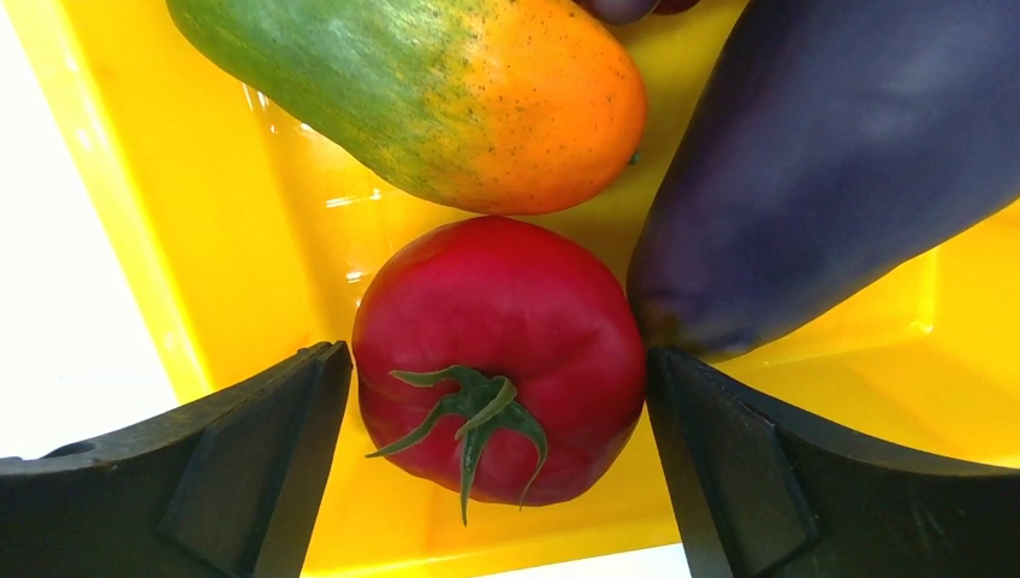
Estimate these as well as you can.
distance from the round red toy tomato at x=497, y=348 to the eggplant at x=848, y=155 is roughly 0.085 metres
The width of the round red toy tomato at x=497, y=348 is 0.072 metres.
